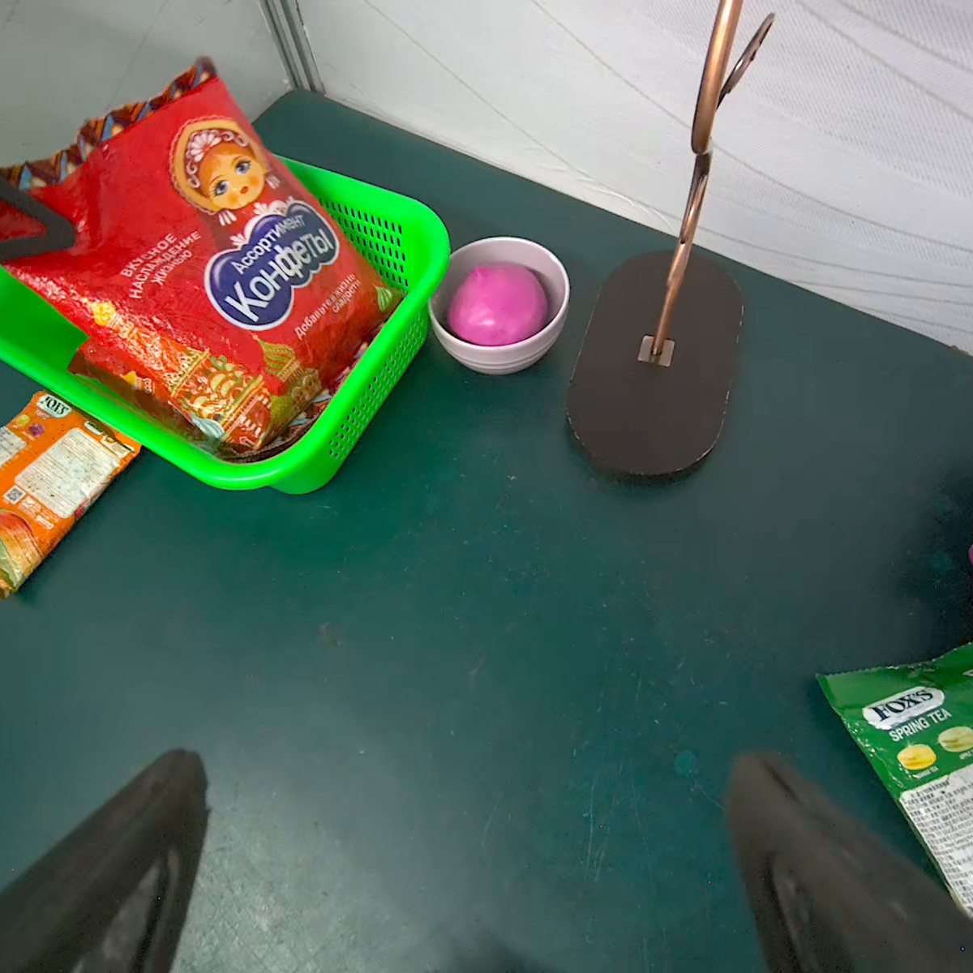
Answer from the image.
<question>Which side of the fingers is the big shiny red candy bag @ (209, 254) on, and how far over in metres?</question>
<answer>left: 0.185</answer>
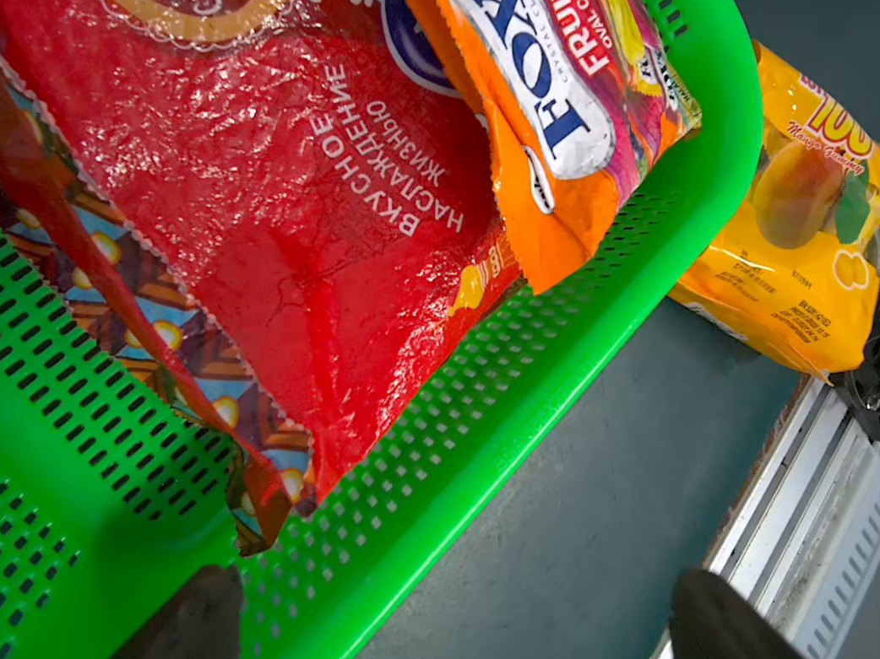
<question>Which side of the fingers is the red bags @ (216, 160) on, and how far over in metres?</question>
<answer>left: 0.073</answer>
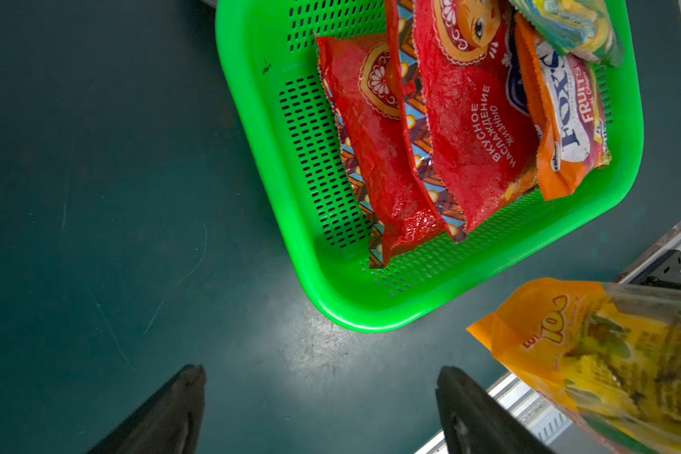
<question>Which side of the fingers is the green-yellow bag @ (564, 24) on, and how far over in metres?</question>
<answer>right: 0.157</answer>
